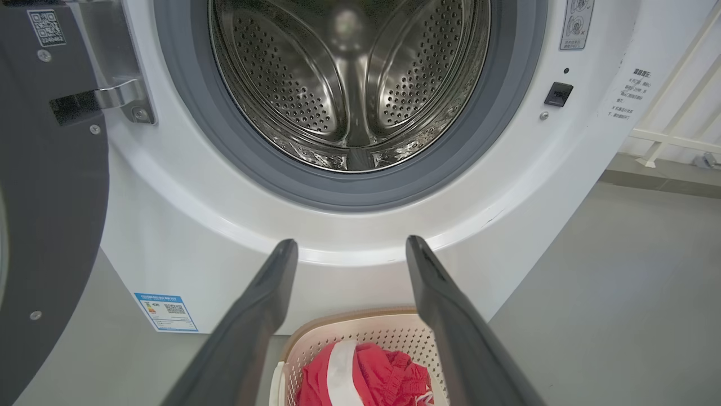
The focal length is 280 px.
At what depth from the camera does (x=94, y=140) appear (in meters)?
0.191

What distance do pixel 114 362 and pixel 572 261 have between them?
3.277ft

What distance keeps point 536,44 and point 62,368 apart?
2.409ft

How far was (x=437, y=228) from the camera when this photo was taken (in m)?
0.349

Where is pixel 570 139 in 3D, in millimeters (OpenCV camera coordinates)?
(213, -59, 273)

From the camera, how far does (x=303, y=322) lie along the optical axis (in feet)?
1.453

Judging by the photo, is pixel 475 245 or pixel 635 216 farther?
pixel 635 216

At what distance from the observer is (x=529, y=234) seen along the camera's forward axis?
353 mm

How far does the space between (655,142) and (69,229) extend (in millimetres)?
1685

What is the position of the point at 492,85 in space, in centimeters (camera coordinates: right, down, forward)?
(12.7, -10.7, 26.0)

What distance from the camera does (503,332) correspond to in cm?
52.9

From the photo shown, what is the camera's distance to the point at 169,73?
21.5cm

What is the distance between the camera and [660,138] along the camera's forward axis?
3.417 feet

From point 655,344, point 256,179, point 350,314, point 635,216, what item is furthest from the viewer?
point 635,216

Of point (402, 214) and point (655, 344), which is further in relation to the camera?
point (655, 344)

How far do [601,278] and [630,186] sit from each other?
26.97 inches

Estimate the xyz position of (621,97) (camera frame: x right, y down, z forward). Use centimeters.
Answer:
(24.2, -9.3, 24.3)

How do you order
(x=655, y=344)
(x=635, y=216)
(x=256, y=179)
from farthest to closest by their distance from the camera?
1. (x=635, y=216)
2. (x=655, y=344)
3. (x=256, y=179)

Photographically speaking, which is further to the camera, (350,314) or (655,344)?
(655,344)

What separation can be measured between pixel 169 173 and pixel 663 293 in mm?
1079

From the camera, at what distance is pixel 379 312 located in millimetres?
413

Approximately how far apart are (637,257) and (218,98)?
3.611 ft

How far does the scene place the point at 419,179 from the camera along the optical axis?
305 millimetres
